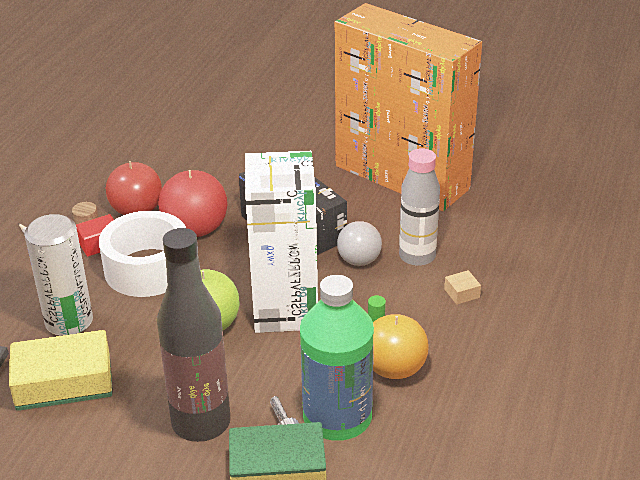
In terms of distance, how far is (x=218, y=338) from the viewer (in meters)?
1.027

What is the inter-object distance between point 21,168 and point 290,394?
1.851 ft

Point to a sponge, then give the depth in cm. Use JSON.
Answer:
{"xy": [277, 452], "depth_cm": 103.0}

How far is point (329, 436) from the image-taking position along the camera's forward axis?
3.556ft

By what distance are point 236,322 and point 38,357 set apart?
0.722 feet

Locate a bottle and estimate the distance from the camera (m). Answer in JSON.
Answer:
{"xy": [192, 344], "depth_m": 1.008}

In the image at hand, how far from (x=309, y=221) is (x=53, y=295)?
0.288 metres

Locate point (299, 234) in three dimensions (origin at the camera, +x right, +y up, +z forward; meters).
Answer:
(-0.021, 0.006, 1.132)

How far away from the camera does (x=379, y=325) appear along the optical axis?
1130 mm

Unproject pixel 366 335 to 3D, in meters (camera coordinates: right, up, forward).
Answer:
(0.043, -0.089, 1.025)

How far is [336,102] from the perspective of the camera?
140.8 cm

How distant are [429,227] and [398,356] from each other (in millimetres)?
211

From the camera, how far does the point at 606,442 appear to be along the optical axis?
1079mm

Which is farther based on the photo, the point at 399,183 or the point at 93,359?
the point at 399,183

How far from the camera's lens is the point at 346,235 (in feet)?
4.181

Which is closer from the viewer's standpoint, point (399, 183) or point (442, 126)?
point (442, 126)

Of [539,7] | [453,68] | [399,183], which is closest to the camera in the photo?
[453,68]

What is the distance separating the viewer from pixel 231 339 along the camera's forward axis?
3.951ft

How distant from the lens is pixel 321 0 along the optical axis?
6.135 ft
